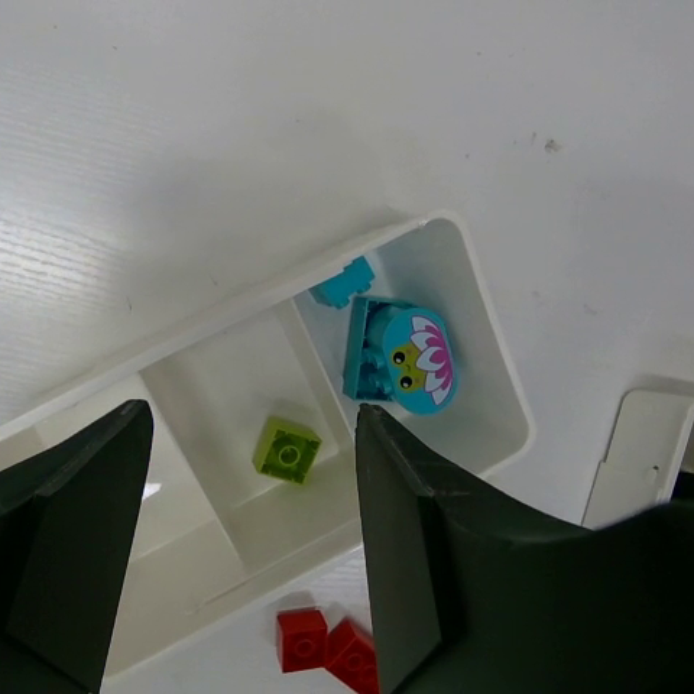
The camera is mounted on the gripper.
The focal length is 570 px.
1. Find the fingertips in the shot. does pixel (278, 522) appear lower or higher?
lower
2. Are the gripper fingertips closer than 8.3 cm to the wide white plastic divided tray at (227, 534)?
no
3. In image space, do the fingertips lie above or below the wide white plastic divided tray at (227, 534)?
above
